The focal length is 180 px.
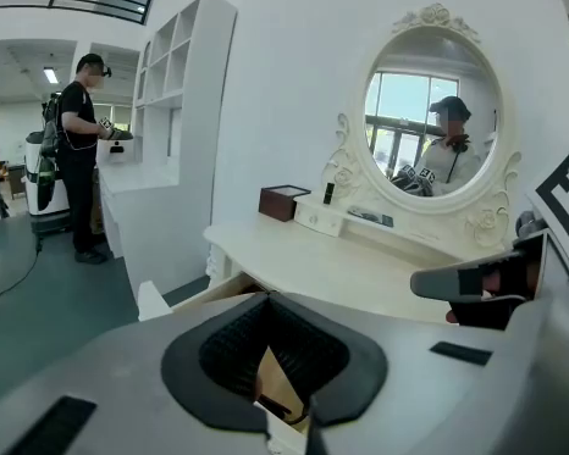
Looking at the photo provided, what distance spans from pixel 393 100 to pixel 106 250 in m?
2.195

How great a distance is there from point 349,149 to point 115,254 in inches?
71.75

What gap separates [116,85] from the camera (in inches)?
68.55

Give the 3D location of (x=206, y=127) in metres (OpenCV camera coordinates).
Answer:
(-0.441, -0.573, 0.903)

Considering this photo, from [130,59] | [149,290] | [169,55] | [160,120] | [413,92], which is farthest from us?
[130,59]

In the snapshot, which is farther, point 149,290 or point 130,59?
point 130,59

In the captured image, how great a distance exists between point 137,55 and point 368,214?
369.3 cm

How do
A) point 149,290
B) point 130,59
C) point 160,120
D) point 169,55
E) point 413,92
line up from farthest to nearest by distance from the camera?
point 130,59
point 160,120
point 169,55
point 413,92
point 149,290

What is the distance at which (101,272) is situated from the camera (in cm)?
102.5

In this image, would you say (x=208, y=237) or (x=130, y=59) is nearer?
(x=208, y=237)

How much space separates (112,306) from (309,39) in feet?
5.952

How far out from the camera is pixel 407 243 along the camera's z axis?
56.2cm

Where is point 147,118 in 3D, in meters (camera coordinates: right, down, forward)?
(-1.070, -0.834, 1.054)

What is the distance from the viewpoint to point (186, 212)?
1.022 m

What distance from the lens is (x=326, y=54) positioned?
1.809 feet

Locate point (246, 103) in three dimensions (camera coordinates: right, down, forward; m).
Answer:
(-0.194, -0.656, 0.824)

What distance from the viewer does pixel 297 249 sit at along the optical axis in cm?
50.5

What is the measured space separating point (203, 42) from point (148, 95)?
715 millimetres

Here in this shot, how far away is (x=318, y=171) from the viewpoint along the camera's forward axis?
73.0 cm

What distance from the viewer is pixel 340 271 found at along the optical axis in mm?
440

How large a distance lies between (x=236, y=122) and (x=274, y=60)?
38.4cm

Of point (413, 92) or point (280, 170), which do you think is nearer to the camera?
point (413, 92)

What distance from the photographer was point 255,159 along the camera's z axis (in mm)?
886
